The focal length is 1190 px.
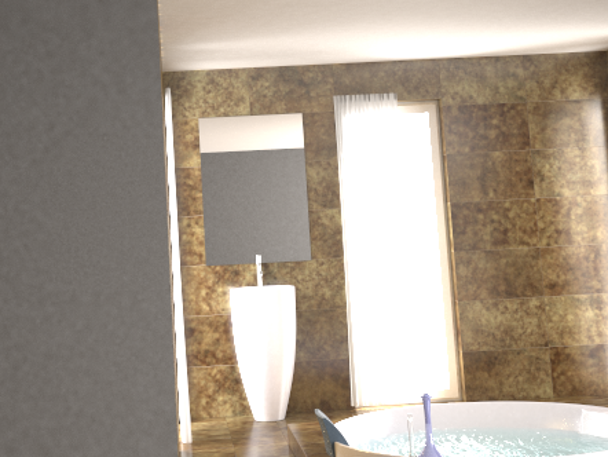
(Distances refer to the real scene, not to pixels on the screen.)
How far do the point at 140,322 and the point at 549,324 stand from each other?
4.80 metres

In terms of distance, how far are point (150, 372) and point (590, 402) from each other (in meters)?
4.66

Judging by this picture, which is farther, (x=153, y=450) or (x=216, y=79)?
(x=216, y=79)

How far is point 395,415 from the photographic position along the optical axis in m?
7.41

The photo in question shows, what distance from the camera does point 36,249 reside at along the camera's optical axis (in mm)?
4847

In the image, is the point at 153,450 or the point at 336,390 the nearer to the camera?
the point at 153,450

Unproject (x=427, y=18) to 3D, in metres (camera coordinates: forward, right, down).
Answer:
(7.03, 0.73, -1.25)

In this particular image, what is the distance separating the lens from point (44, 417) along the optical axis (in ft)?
15.9

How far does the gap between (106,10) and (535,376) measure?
17.0 ft

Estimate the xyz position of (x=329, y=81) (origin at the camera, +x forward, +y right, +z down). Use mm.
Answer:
(8837, 188, -1094)

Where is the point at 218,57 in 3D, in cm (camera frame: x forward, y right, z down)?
(810, -59, -118)

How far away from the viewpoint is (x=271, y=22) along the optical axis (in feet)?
22.3

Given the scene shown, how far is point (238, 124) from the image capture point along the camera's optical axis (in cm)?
875

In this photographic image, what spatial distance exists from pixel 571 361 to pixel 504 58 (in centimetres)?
225

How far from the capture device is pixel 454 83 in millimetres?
8934

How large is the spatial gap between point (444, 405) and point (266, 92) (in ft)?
8.67

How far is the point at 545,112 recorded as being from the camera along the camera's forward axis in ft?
29.6

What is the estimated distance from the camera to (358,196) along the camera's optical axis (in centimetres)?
885

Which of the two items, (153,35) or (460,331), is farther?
(460,331)

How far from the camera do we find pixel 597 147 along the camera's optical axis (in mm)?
9058

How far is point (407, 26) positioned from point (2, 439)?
3709 mm
